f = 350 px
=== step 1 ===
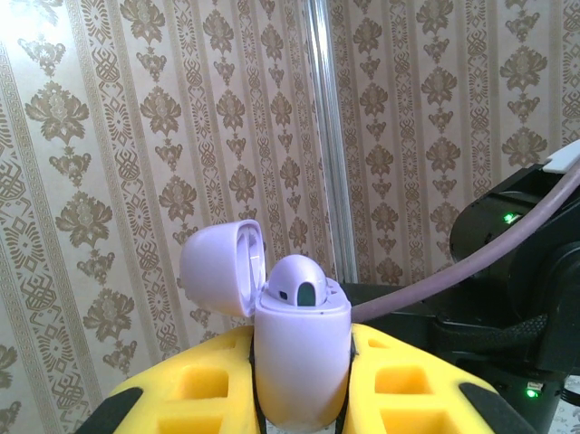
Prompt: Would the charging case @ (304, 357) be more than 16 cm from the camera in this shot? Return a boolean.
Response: False

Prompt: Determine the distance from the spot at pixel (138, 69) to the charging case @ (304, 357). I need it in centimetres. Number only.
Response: 55.6

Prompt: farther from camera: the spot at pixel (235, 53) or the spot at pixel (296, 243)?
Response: spot at pixel (296, 243)

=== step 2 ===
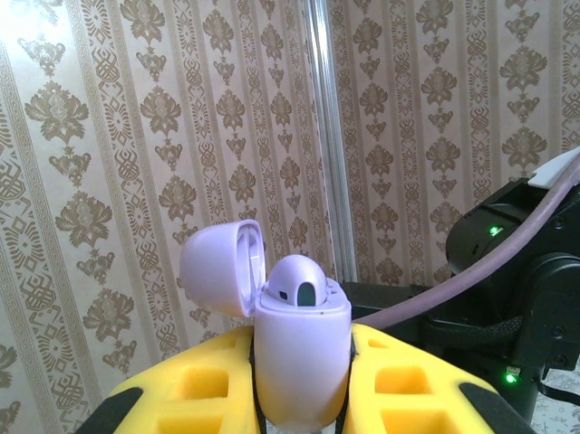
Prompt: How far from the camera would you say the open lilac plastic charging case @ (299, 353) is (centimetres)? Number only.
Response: 6.6

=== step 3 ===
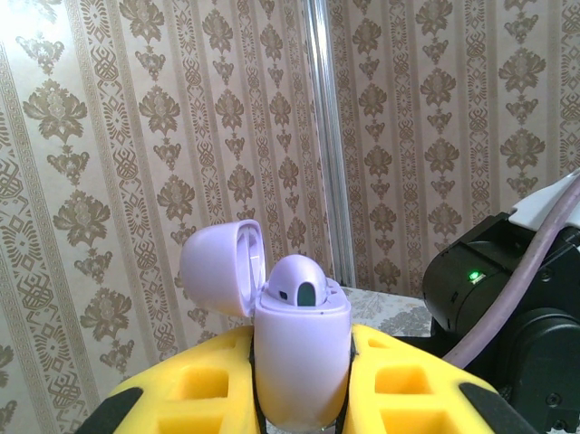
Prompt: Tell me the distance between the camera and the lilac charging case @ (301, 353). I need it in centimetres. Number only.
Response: 6.6

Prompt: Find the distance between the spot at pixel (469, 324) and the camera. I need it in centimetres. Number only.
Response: 16.4

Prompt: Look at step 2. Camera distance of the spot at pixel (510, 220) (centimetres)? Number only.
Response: 19.1

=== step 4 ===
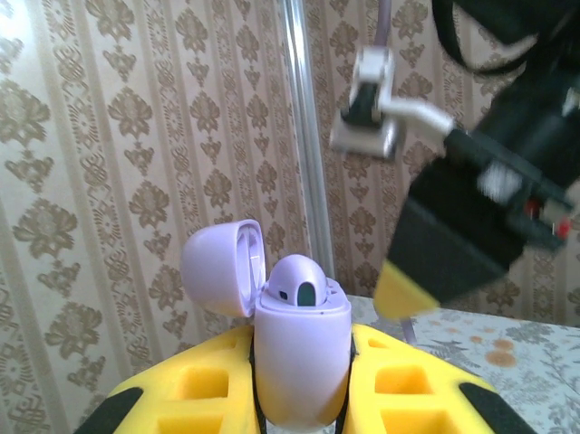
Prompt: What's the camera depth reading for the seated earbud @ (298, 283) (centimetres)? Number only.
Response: 6.8

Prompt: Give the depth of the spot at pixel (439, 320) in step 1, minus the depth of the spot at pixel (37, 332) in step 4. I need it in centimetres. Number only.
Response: -24.6

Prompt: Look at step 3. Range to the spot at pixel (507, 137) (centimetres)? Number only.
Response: 64.0

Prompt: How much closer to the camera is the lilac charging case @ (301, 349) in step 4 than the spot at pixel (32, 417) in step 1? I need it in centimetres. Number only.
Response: 35.3

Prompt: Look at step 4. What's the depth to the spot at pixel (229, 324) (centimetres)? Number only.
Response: 67.2

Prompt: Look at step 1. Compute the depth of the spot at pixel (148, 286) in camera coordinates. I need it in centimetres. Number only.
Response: 52.7

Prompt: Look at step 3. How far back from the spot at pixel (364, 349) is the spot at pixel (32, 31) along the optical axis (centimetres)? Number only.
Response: 33.3

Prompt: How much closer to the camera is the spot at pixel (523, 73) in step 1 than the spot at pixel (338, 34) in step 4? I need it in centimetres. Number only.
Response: 15.6

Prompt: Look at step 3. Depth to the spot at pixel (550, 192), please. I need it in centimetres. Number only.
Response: 18.5

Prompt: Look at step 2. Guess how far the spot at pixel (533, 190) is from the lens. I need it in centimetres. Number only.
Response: 20.0

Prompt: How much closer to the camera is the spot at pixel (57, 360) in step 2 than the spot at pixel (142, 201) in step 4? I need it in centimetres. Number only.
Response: 9.3

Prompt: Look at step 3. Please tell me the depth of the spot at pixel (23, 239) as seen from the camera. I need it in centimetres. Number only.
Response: 40.9

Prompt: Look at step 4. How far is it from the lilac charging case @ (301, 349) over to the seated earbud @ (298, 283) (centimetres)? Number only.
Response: 1.2

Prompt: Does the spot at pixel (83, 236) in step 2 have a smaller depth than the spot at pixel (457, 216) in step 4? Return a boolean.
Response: False

